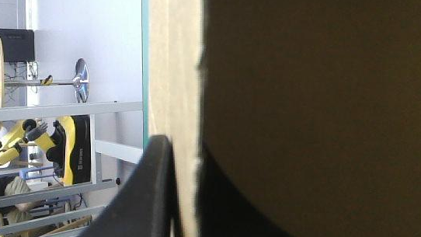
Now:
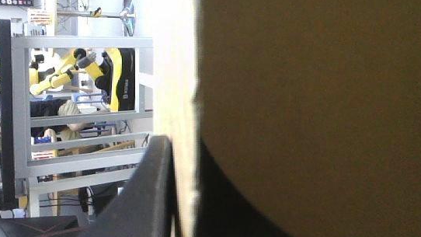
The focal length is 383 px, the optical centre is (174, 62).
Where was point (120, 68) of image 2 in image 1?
[74, 137]
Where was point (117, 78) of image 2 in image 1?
[71, 148]
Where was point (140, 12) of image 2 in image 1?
[94, 77]
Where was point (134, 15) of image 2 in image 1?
[88, 81]
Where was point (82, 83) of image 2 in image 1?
[31, 157]
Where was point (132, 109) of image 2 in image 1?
[88, 180]
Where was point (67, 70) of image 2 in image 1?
[15, 144]
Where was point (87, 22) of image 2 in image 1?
[36, 91]
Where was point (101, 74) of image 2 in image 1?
[53, 145]
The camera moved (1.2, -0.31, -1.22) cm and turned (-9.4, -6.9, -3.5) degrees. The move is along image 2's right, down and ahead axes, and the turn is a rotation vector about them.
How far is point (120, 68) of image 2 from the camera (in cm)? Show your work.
Same point in image 1: (74, 137)
Lens distortion: small
Without the rotation = (74, 137) rotated by (9.4, 6.9, 3.5) degrees = (121, 68)
Parallax in x = 121 - 120 = 1 px, too small to triangulate
Depth by eye ≈ 303.3 cm
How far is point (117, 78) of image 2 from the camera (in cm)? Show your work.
Same point in image 1: (71, 148)
Lens distortion: small
Without the rotation = (71, 148) rotated by (9.4, 6.9, 3.5) degrees = (118, 78)
Parallax in x = 118 - 117 = 1 px, too small to triangulate
Depth by eye ≈ 306.3 cm
